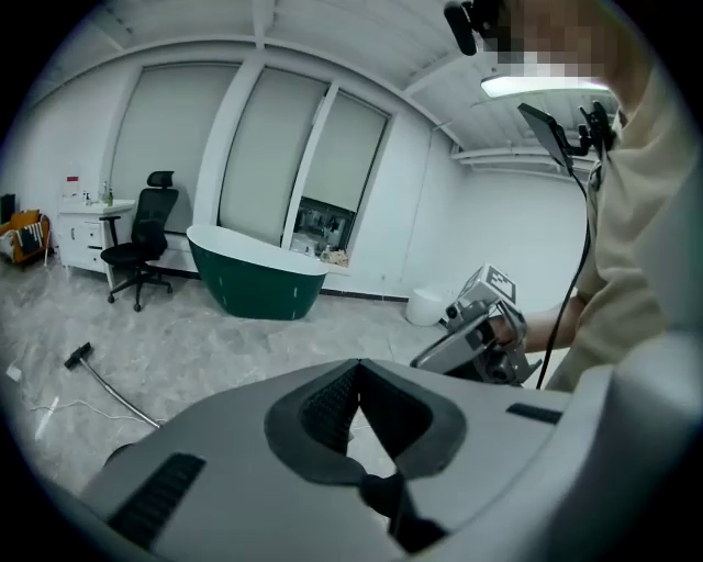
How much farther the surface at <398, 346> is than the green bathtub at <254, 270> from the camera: 0.56 m.
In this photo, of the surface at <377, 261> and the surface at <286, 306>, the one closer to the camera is the surface at <286, 306>.
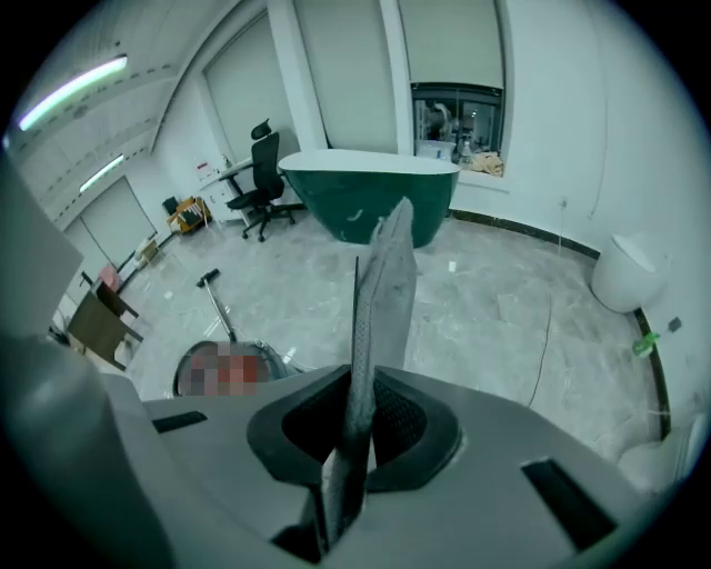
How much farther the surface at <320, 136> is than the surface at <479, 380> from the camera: 0.83 m.
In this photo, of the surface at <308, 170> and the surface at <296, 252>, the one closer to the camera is the surface at <308, 170>.
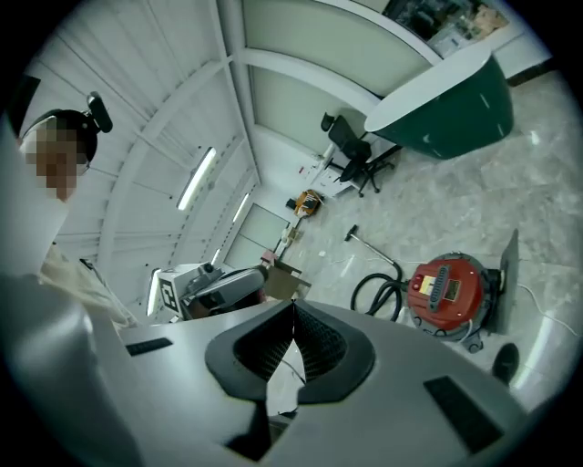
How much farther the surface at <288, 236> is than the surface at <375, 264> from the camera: 3.93 m.
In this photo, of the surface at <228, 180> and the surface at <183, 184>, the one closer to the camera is the surface at <183, 184>.
